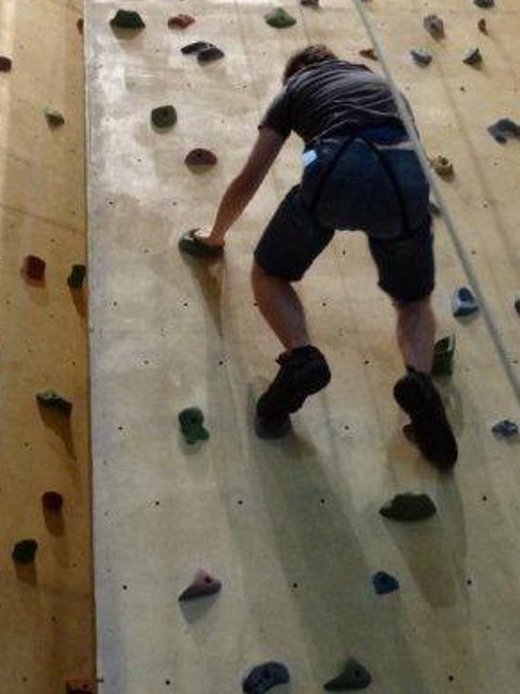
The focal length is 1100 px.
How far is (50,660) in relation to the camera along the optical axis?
8.41ft

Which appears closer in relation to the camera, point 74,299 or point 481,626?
point 481,626

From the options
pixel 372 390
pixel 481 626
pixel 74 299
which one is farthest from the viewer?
pixel 74 299

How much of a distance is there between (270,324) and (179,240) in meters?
0.64

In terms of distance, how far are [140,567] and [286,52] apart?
2.22m

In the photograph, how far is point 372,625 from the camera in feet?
7.89

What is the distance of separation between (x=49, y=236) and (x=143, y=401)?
103cm

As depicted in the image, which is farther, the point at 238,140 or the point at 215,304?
the point at 238,140

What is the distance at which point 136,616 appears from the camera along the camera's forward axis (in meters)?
2.37

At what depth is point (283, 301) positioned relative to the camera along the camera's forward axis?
269 centimetres

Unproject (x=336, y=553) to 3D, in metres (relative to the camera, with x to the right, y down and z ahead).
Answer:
(0.17, 0.47, 2.52)

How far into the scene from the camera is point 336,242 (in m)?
3.27

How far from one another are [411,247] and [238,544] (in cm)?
80

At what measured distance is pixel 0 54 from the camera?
412 cm

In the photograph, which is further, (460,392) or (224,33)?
(224,33)

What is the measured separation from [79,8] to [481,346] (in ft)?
8.44

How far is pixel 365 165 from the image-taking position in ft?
8.13

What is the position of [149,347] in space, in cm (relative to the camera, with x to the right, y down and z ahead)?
(-30, 0, 294)

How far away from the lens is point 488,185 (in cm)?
355

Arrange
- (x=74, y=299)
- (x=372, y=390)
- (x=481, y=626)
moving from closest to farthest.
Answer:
(x=481, y=626), (x=372, y=390), (x=74, y=299)

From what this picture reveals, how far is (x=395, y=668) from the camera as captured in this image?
7.66ft

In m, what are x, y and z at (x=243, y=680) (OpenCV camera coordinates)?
(-0.03, 0.69, 2.27)

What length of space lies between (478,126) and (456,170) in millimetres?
285
